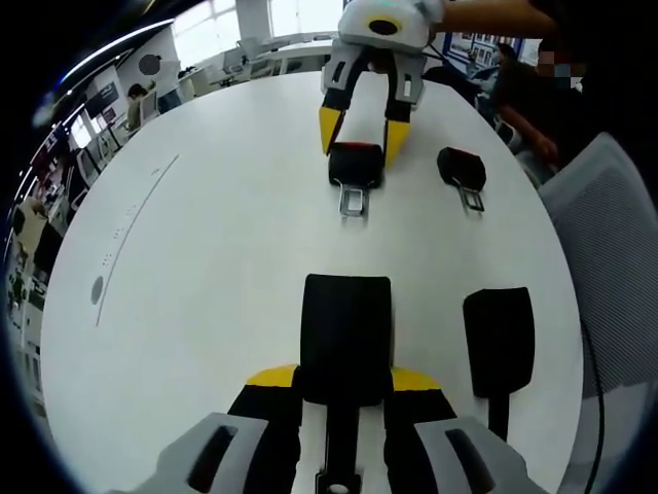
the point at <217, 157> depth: 24.1 centimetres
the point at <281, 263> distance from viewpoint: 16.6 centimetres
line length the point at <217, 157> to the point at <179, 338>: 23.4 centimetres
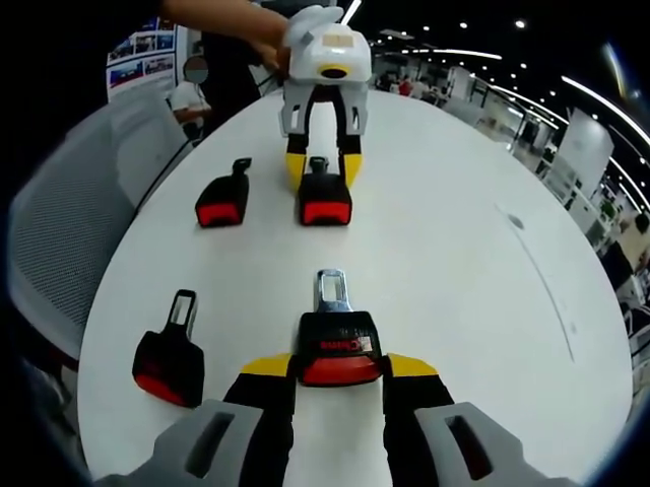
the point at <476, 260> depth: 20.9 centimetres
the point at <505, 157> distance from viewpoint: 59.9 centimetres
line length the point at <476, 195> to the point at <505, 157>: 59.4 centimetres
